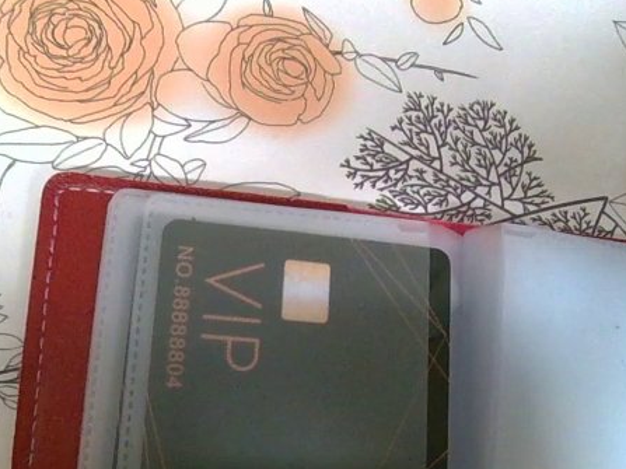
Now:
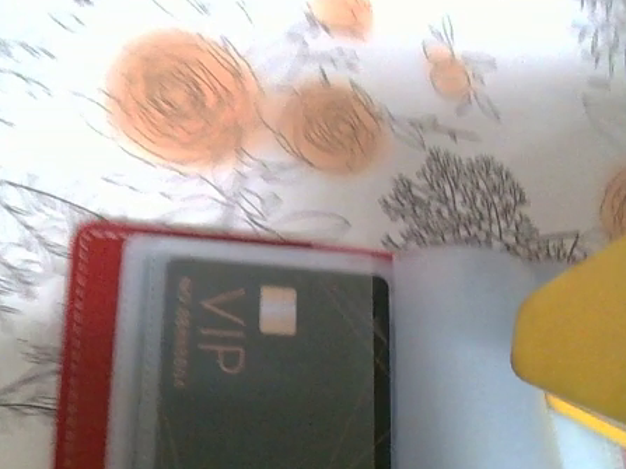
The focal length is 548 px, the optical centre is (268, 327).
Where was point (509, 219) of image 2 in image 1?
[514, 181]
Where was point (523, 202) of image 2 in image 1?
[533, 159]
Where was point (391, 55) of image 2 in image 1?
out of view
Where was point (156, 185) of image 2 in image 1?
[42, 152]
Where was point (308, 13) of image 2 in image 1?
out of view
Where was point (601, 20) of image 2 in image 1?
out of view
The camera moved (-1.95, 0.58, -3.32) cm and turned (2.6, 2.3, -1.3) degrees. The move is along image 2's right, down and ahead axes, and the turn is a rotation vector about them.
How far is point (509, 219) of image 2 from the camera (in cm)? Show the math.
In image 1: (514, 181)
Lens distortion: small
With the camera's turn undone = (514, 181) rotated by (-2.6, -2.3, 1.3) degrees = (488, 215)
Disparity in x = 488 − 509 = -21 px
Pixels from centre = 488 − 268 = 220 px
Depth = (focal length × move right − pixels from centre × move ahead) / disparity = (548 × (-1.95) − 220 × (-3.32)) / (-21) = (-1068.6 − (-730.4)) / (-21) = -338.2 / (-21) = 16.1 cm
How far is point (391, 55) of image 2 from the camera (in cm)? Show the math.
In image 1: out of view, so can't triangulate
Depth by eye ≈ 16.1 cm
